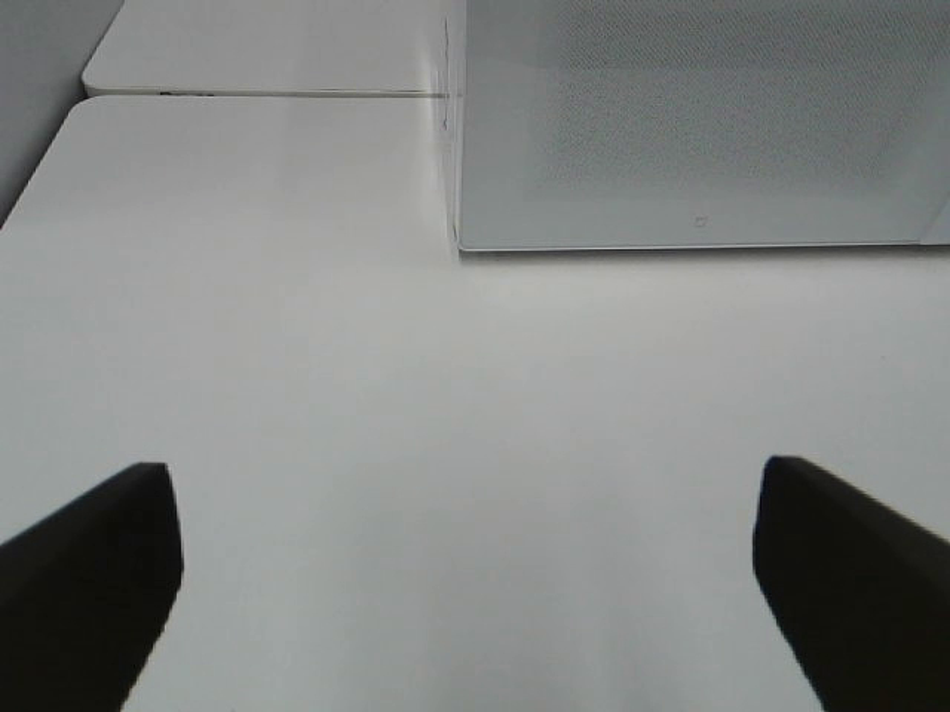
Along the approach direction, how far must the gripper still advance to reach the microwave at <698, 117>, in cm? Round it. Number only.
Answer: 35
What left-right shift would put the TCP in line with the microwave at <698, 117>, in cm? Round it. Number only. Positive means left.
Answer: -14
